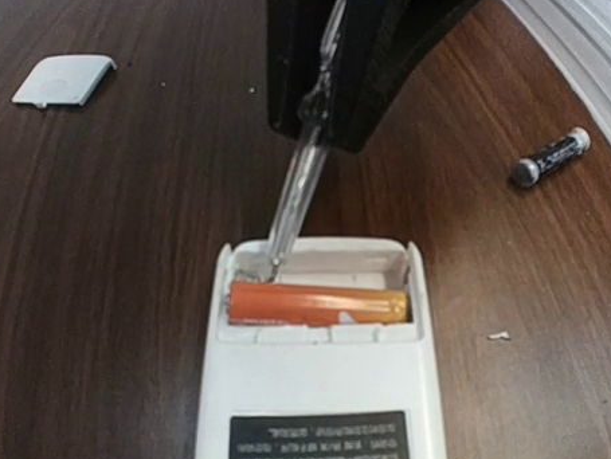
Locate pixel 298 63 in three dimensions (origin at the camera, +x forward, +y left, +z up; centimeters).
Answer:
(10.0, 0.2, 3.9)

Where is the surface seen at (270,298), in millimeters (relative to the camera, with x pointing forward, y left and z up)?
(105, 8, -16)

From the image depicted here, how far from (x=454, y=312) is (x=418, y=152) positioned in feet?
0.210

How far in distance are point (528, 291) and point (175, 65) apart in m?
0.179

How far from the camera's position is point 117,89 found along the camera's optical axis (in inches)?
7.54

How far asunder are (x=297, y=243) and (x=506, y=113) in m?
0.114

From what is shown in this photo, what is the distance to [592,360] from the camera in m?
0.109

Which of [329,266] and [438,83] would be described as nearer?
[329,266]

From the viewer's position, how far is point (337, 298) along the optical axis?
0.107 meters

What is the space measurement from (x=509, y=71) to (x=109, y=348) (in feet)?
0.671

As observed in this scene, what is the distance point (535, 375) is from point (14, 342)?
0.154 meters

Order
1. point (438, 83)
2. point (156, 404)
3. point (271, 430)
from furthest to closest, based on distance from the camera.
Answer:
1. point (438, 83)
2. point (156, 404)
3. point (271, 430)

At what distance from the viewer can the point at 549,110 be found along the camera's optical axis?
177mm

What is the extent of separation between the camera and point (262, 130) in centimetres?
16.8

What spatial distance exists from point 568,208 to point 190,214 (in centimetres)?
13.2

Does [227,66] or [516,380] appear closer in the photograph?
[516,380]

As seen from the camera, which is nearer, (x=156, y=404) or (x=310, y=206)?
(x=156, y=404)

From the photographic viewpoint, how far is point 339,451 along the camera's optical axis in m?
0.083

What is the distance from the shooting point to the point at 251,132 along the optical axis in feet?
0.551

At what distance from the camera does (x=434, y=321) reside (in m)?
0.120

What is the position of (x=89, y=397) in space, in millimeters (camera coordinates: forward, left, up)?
(108, 59, -45)

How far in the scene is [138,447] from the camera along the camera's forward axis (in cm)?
10.0

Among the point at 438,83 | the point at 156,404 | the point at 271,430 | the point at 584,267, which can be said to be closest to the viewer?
the point at 271,430
